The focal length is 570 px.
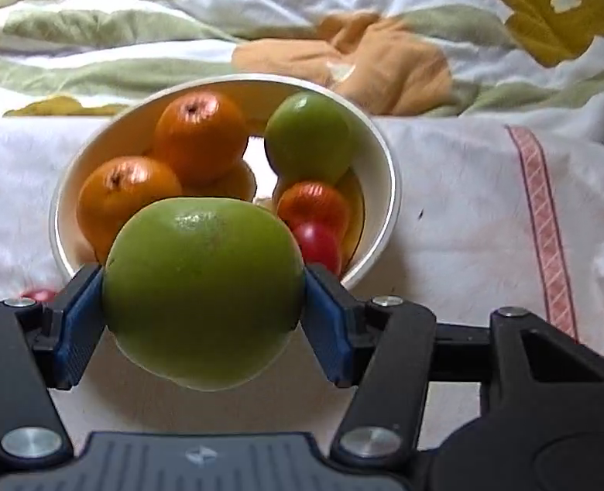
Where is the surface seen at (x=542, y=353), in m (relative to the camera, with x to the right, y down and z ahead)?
(0.041, 0.019, 0.091)

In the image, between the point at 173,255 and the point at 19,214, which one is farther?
the point at 19,214

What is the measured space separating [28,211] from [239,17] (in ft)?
1.792

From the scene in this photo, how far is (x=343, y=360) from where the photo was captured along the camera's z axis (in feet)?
0.335

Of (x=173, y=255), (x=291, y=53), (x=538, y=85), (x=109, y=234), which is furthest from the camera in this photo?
(x=291, y=53)

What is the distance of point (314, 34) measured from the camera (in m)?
0.775

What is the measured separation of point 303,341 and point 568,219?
176mm

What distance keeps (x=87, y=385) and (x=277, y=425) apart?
101mm

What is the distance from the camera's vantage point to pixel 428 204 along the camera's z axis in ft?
1.145

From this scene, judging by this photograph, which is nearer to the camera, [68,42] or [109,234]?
[109,234]

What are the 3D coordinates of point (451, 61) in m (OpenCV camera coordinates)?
(0.197, -0.225, 0.696)

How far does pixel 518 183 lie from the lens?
0.348 meters

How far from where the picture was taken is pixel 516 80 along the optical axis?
2.217ft

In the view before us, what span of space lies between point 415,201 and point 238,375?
24.2cm

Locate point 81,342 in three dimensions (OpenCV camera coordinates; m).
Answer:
(-0.043, 0.020, 0.108)

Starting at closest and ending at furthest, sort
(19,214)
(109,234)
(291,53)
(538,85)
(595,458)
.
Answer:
(595,458) < (109,234) < (19,214) < (538,85) < (291,53)

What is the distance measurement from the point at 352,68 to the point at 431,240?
17.54 inches

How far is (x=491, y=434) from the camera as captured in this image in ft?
0.212

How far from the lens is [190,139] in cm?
33.3

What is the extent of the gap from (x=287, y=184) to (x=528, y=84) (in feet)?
1.543

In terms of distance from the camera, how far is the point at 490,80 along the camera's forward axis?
683 mm

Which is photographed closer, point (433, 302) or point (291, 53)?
point (433, 302)

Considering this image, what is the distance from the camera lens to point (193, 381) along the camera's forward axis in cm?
13.0
